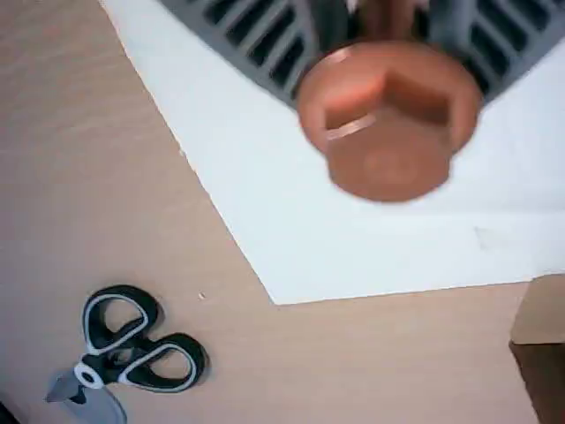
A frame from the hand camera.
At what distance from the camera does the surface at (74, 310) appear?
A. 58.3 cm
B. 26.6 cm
B
